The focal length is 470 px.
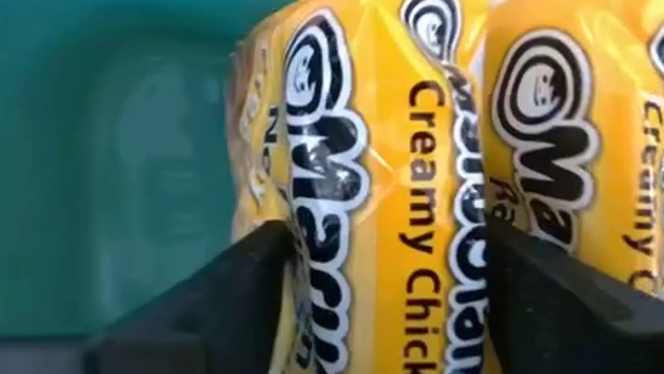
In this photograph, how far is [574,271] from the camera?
0.08 metres

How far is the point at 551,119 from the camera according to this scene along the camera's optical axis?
0.08 metres

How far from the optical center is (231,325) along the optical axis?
6.6cm

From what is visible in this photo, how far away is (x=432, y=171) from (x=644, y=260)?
0.126 feet

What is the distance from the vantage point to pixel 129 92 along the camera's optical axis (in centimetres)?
16.2

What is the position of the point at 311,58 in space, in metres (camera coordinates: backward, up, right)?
(-0.074, 0.021, -0.003)

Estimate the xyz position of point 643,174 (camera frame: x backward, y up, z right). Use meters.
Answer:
(-0.075, 0.002, 0.050)

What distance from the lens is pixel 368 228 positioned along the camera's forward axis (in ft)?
0.24

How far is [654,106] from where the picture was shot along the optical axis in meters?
0.07

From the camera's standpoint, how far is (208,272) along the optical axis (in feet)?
0.26

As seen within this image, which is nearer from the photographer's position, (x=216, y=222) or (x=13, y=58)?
(x=13, y=58)

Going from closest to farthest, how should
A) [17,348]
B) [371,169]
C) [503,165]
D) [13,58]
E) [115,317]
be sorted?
[17,348], [371,169], [503,165], [13,58], [115,317]

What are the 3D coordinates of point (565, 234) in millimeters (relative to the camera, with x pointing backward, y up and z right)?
(-82, -8, 41)

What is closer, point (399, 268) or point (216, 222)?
point (399, 268)

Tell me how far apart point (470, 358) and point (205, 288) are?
4.4cm

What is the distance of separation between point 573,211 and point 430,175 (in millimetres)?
29

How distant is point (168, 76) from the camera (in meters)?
0.16

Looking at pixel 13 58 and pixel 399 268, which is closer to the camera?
pixel 399 268

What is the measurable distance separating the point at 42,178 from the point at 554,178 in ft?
0.45

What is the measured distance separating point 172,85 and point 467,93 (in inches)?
4.83

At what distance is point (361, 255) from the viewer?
73 millimetres

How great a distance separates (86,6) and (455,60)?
0.340 ft

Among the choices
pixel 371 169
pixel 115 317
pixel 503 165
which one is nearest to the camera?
pixel 371 169
